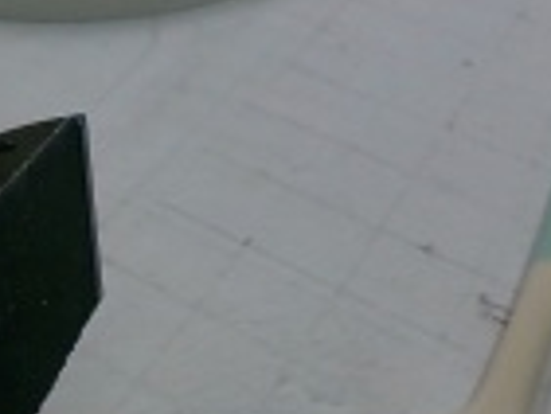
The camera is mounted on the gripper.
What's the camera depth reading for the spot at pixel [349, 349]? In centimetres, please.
about 17.4 centimetres
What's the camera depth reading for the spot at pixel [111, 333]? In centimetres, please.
about 17.6 centimetres
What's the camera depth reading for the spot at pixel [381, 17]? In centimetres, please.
about 24.8 centimetres
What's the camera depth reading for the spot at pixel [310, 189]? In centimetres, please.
about 20.3 centimetres
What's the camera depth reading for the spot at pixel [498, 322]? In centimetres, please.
about 17.9 centimetres
